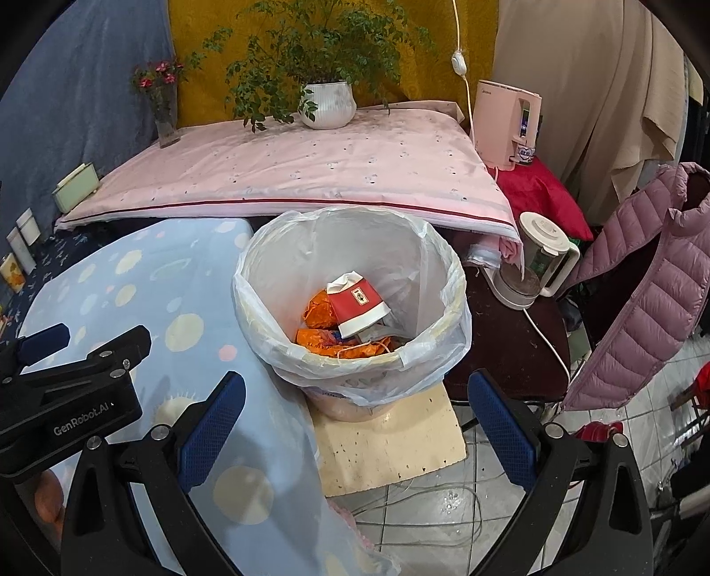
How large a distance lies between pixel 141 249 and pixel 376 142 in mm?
526

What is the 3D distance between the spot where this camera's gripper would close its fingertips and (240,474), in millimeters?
139

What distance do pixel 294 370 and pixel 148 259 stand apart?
0.33 m

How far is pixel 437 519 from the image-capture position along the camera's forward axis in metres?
0.65

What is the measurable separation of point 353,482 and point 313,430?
0.10m

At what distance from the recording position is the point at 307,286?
43.0cm

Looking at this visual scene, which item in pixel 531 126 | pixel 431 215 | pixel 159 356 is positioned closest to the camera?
pixel 159 356

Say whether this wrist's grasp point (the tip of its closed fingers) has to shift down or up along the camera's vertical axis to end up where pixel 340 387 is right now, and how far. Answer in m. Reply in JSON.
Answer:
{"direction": "down", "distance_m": 0.050}

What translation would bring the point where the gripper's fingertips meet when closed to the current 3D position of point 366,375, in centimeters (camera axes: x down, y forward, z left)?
(3.0, 9.9, -0.7)

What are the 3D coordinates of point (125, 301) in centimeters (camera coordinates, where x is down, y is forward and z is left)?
(0.5, 28.8, 32.8)

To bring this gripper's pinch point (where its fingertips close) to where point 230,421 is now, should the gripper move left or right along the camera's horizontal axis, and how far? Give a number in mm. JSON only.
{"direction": "left", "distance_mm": 51}

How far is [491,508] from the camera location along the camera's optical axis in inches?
25.33

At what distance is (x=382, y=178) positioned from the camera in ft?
1.32

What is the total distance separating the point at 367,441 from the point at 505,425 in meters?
0.38

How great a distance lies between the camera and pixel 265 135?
2.112ft

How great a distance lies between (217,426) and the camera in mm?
81

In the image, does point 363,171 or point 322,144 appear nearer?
point 363,171

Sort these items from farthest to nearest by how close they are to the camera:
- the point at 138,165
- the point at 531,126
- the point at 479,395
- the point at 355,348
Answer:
the point at 138,165, the point at 531,126, the point at 355,348, the point at 479,395

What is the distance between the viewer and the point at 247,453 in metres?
0.18

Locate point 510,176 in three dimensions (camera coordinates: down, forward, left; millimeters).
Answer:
(-320, 589, -404)

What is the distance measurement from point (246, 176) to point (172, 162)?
417mm

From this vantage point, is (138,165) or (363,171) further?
(138,165)

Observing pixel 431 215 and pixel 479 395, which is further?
pixel 431 215

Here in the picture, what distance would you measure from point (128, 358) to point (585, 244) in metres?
0.96

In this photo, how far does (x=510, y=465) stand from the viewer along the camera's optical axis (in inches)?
2.59

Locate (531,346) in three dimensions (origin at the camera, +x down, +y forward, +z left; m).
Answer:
(0.113, 0.543, -0.407)

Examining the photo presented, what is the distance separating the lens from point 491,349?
543 millimetres
